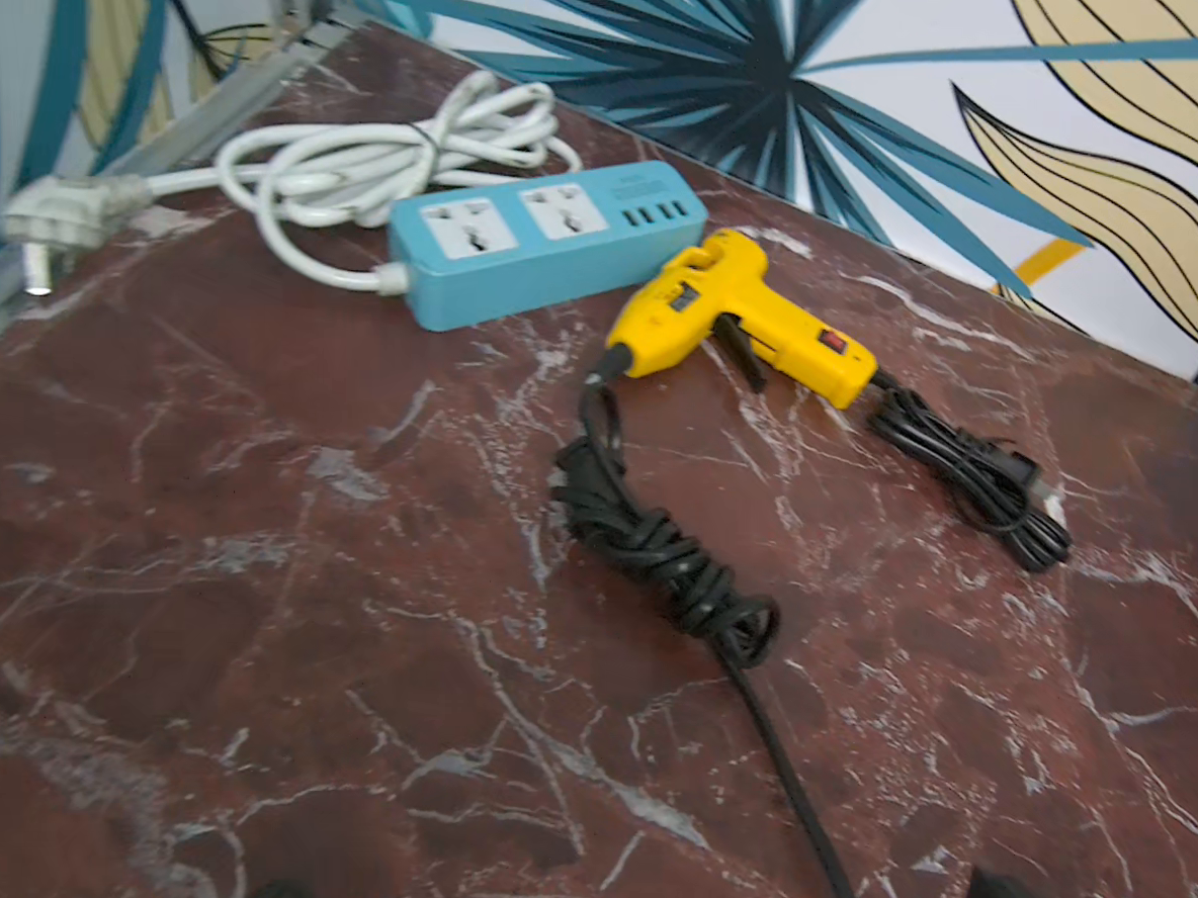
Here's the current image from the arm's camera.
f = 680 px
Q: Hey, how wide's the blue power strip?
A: 2.3 in
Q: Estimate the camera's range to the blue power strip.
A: 12.2 in
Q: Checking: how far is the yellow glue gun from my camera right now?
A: 13.2 in
